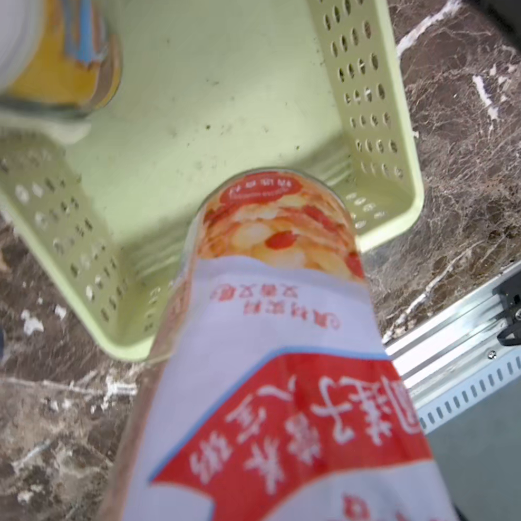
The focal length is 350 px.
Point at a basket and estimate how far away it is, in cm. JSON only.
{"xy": [260, 73], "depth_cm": 24.5}
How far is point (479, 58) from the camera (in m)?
0.27
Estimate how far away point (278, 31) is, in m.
0.24
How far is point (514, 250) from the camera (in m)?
0.34
